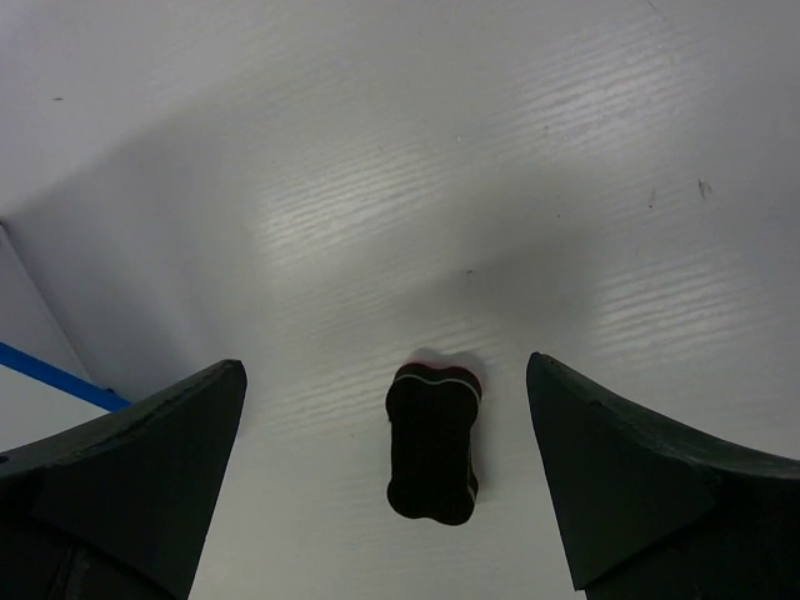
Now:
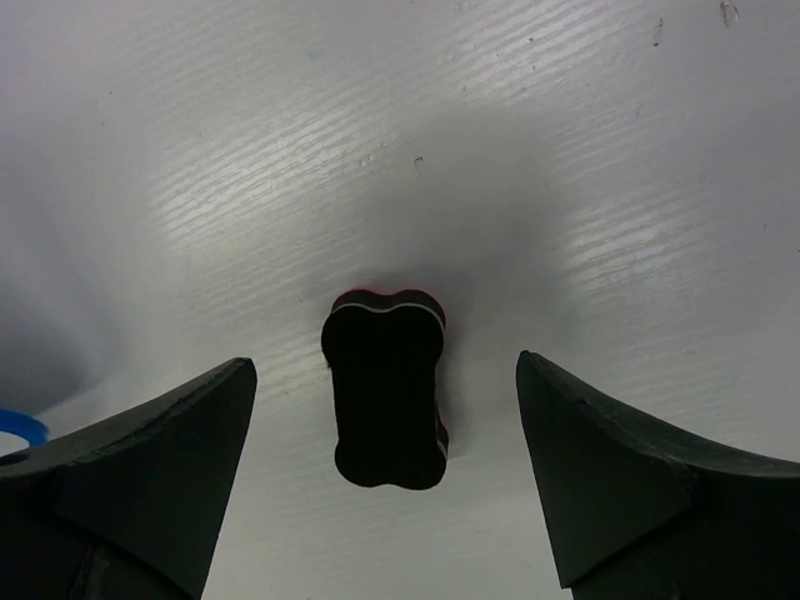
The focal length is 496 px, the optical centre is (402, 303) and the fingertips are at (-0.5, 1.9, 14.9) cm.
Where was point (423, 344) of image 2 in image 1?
[462, 411]
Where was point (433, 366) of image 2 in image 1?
[469, 429]
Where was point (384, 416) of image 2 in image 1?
[428, 464]
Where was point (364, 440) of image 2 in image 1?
[411, 481]
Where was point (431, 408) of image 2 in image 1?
[465, 460]
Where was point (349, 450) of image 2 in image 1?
[398, 487]
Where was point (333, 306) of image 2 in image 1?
[396, 374]
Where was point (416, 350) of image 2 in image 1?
[457, 415]
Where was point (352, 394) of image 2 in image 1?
[405, 443]
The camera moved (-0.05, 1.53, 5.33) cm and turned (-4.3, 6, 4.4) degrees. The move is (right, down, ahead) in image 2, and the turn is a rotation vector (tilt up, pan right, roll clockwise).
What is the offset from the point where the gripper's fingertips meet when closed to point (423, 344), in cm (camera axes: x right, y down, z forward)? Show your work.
Same point in image 1: (462, 411)
Lens distortion: small
Corrected for the turn = (462, 411) rotated by (4.3, -6, -4.4) degrees = (416, 369)
Disparity in y = 369 − 344 = 25 px
Pixels from centre = 369 − 303 = 66 px
Depth = (focal length × move down − pixels from centre × move ahead) ÷ disparity = (496 × 1.53 − 66 × 5.33) ÷ 25 = (758.88 − 351.78) ÷ 25 = 407.1 ÷ 25 = 16.3 cm
Right of the camera = (x − centre x) × depth ÷ focal length = (423 − 402) × 16.3 ÷ 496 = 0.7 cm
Down from the camera = (y − centre y) × depth ÷ focal length = (344 − 303) × 16.3 ÷ 496 = 1.3 cm
Offset = (right, down, depth) − fingertips = (0.7, 1.3, 16.3) − (-0.5, 1.9, 14.9) = (1.2, -0.6, 1.4) cm
Would the fingertips close on that exact spot? maybe
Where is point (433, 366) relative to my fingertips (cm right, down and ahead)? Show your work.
Same point in image 1: (469, 429)
Lens distortion: small
Corrected for the turn = (469, 429) rotated by (4.3, -6, -4.4) degrees = (424, 386)
Disparity in y = 386 − 366 = 20 px
Pixels from centre = 386 − 303 = 83 px
Depth = (focal length × move down − pixels from centre × move ahead) ÷ disparity = (496 × 1.53 − 83 × 5.33) ÷ 20 = (758.88 − 442.39) ÷ 20 = 316.49 ÷ 20 = 15.8 cm
Right of the camera = (x − centre x) × depth ÷ focal length = (433 − 402) × 15.8 ÷ 496 = 1.0 cm
Down from the camera = (y − centre y) × depth ÷ focal length = (366 − 303) × 15.8 ÷ 496 = 2.0 cm
Offset = (right, down, depth) − fingertips = (1.0, 2.0, 15.8) − (-0.5, 1.9, 14.9) = (1.5, 0.1, 0.9) cm
Would the fingertips close on that exact spot? yes
